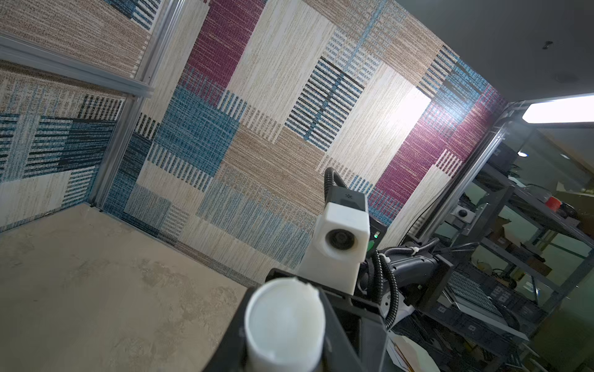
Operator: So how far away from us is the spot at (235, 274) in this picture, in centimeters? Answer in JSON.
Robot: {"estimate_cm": 76}
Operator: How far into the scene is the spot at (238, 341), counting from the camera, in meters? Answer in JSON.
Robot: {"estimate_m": 0.06}
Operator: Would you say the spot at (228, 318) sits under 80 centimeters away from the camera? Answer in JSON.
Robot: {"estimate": true}
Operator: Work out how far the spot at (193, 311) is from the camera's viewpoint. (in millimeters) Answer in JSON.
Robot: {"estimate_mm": 534}
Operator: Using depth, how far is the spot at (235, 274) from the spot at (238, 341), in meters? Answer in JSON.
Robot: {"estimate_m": 0.77}
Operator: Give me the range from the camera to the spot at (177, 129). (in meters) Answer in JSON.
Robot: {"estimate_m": 0.66}
